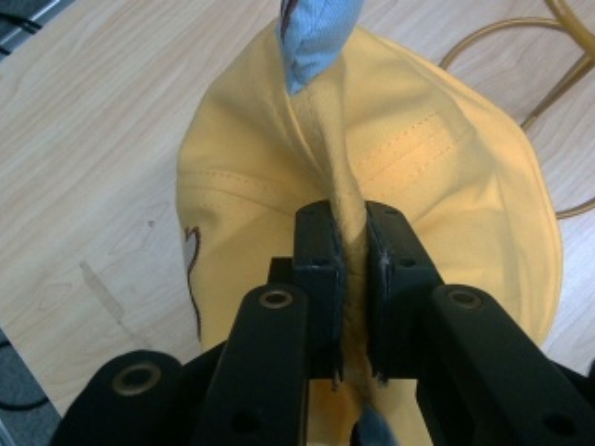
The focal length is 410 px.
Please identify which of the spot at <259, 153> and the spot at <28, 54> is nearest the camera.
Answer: the spot at <259, 153>
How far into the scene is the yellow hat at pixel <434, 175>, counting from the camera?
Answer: approximately 12.1 centimetres
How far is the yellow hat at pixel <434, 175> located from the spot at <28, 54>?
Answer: approximately 38.2 centimetres
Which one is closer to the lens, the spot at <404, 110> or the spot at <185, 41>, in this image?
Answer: the spot at <404, 110>
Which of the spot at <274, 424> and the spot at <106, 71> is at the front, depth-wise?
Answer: the spot at <274, 424>
